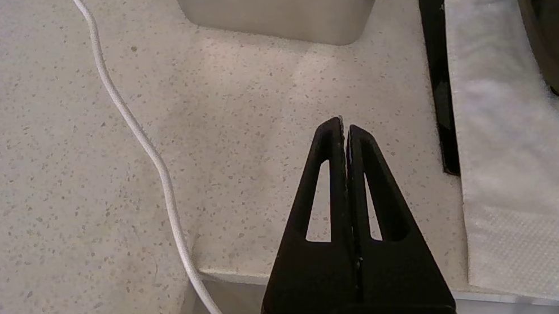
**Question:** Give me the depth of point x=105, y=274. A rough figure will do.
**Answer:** 280mm

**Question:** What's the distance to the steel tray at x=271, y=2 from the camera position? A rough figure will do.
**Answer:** 350mm

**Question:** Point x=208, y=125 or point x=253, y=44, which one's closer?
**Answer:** point x=208, y=125

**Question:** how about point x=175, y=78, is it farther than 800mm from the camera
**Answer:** no

